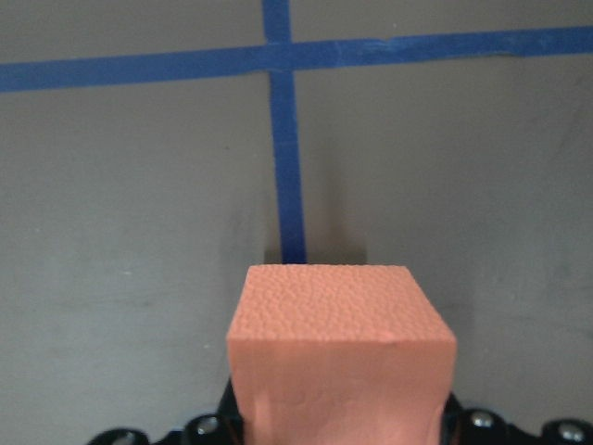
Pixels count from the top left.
The point at column 80, row 197 is at a depth of 173 mm.
The range from the camera to the point at column 421, row 273 is 184 mm.
Of the point at column 297, row 413 and the point at column 548, row 53, the camera is closer to the point at column 297, row 413.
The camera sees the point at column 144, row 50 at a depth of 163 mm.
The range from the camera to the point at column 23, row 138 is 168 mm.
Looking through the camera, the point at column 29, row 327 is about 183 mm away.
Measured point to point, the point at column 23, row 138 and the point at column 548, row 53 are 208 mm apart.
